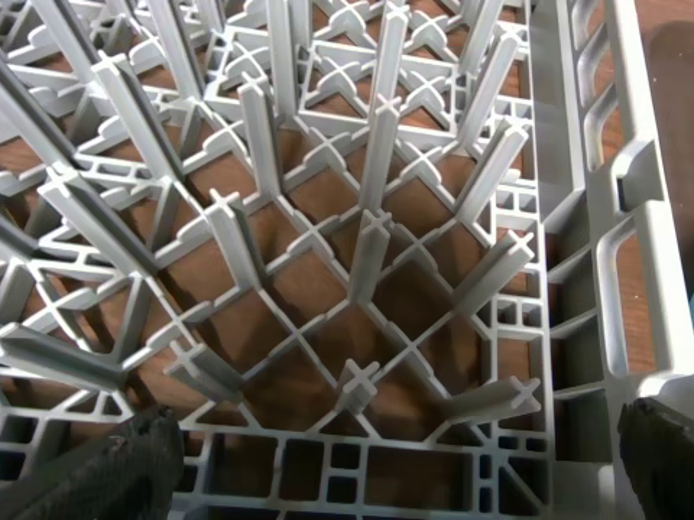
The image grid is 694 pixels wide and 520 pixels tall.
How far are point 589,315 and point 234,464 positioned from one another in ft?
0.577

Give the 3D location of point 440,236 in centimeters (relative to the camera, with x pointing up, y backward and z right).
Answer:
(1.3, -25.9, 5.2)

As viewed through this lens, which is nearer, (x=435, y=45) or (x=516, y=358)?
(x=516, y=358)

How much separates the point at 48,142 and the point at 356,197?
0.506ft

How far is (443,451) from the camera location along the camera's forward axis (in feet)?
0.713

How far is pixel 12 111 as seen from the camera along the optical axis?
221mm

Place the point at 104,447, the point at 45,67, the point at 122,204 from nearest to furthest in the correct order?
the point at 104,447 → the point at 122,204 → the point at 45,67

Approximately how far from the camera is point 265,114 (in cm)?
19.9

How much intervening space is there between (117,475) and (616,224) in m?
0.196

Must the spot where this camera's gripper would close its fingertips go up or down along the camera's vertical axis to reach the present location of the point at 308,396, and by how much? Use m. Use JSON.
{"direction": "down", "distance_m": 0.033}

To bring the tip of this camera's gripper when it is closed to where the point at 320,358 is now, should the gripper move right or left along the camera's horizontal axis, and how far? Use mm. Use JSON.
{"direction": "left", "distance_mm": 22}

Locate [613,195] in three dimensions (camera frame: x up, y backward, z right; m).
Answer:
(0.028, -0.196, 0.118)

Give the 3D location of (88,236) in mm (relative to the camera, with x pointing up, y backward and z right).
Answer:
(9, -196, -101)

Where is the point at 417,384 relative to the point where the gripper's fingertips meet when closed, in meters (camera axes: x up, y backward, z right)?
(-0.029, -0.141, 0.027)

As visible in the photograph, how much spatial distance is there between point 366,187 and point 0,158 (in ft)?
0.668

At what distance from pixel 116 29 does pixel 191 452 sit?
0.250 metres

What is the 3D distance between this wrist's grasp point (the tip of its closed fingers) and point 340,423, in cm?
13.8

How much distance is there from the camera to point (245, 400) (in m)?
0.231

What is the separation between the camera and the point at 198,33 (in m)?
0.301

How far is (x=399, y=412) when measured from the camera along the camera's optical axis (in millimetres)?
231

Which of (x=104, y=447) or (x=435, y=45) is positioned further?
(x=435, y=45)

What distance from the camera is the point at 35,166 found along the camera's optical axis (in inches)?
10.87

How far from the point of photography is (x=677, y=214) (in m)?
0.281

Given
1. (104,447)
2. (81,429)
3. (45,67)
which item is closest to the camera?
(104,447)

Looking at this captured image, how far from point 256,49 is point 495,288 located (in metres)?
0.211

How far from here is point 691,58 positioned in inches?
13.15

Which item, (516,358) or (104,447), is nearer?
(104,447)
